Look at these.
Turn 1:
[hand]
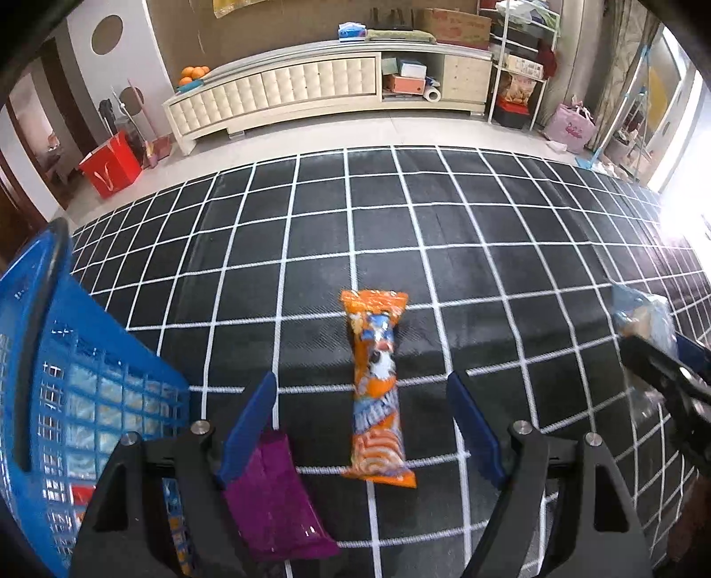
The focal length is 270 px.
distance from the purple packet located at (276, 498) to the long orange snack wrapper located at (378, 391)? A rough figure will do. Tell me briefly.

Around 0.08m.

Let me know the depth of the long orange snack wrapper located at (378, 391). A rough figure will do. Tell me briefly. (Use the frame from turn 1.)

Somewhere near 0.12m.

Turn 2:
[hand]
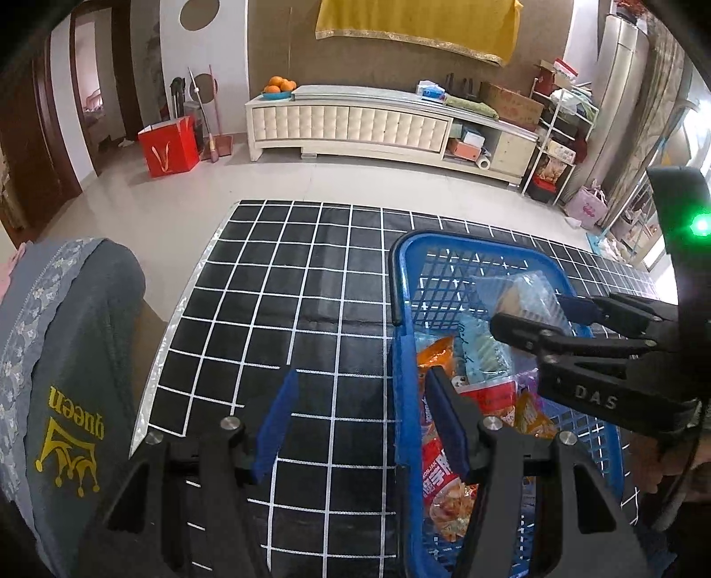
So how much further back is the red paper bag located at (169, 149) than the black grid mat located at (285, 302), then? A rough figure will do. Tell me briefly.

Close to 0.87m.

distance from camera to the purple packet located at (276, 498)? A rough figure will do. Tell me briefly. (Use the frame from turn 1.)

About 0.11m from the camera.

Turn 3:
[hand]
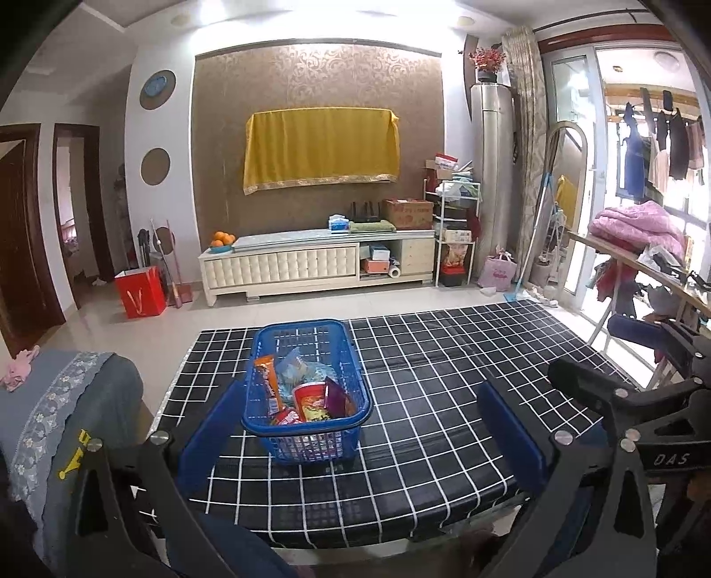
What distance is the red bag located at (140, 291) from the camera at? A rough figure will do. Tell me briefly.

The red bag located at (140, 291) sits about 1.56m away.

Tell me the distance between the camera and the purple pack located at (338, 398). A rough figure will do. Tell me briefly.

About 0.46m.

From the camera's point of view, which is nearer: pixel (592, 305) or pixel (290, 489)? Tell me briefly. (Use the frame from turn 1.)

Pixel (290, 489), I think.

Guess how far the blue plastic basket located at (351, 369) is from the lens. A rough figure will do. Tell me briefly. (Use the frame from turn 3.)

It's roughly 0.44m from the lens.

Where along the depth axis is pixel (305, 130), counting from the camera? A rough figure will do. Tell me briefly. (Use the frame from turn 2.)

The depth is 1.29m.

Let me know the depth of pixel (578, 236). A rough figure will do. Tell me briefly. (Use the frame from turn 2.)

It's roughly 1.33m from the lens.

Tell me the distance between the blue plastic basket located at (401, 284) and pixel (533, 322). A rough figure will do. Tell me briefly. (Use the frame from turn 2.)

It comes to 0.09m.

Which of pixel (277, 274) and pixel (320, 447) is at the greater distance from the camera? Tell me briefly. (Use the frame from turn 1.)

Pixel (277, 274).

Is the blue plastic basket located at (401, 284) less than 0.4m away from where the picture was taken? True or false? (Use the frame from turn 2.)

True

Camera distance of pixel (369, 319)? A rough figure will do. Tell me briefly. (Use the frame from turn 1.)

Looks like 0.14m.

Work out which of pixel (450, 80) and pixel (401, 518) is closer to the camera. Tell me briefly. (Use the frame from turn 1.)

Pixel (401, 518), by the look of it.

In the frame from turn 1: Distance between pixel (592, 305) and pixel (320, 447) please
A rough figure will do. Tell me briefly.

About 0.23m.

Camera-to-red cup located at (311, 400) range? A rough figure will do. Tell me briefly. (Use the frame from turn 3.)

That's 0.44m.

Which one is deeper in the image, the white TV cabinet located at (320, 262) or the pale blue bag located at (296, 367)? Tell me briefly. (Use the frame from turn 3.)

The white TV cabinet is the farther one.

